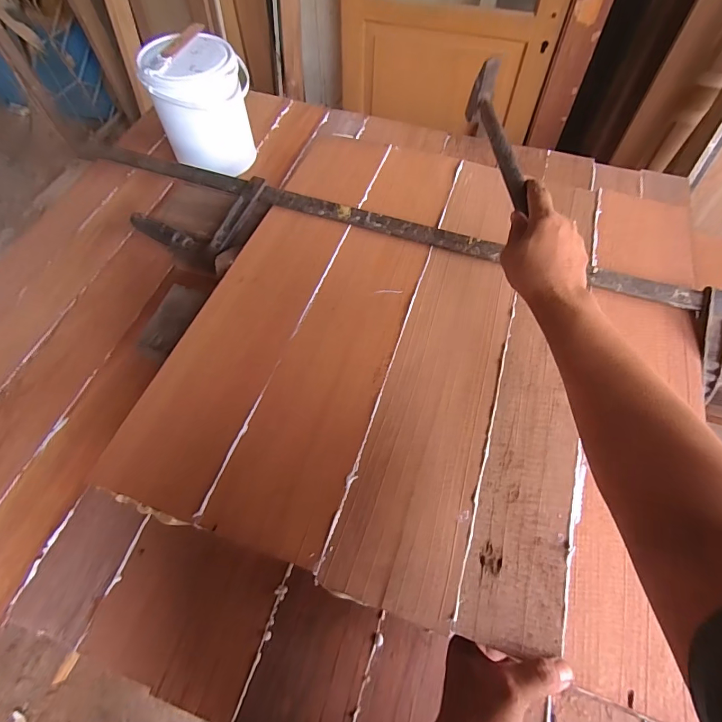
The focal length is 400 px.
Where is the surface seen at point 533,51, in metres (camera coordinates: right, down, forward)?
(0.656, -1.181, 1.520)

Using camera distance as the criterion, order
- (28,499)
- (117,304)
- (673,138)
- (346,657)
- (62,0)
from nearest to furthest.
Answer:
(346,657)
(28,499)
(117,304)
(673,138)
(62,0)

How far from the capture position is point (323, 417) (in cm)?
46.9

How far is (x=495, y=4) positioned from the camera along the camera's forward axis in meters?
1.534

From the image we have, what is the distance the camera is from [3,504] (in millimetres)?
551

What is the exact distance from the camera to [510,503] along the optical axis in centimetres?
42.4

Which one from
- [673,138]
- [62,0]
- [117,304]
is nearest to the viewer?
[117,304]

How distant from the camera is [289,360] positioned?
1.671ft

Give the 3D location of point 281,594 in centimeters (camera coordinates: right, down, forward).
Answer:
(-9.9, 29.1, 49.8)

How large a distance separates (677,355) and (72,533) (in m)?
0.829

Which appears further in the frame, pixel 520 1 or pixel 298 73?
pixel 298 73

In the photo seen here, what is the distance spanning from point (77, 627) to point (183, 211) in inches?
25.02

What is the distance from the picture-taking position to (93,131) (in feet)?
7.345

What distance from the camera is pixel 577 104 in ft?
5.271

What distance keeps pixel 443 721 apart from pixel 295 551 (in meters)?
0.187

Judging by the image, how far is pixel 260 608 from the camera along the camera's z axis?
1.608 feet

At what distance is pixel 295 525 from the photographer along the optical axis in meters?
0.409

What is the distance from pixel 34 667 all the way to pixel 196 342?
49.6 centimetres

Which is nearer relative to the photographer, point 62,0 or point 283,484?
point 283,484

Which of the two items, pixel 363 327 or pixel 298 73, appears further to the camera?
pixel 298 73

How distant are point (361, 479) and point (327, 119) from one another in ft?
2.976

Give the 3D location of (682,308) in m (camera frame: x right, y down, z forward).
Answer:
(0.439, -0.071, 0.546)

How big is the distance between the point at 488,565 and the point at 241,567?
31.0 centimetres
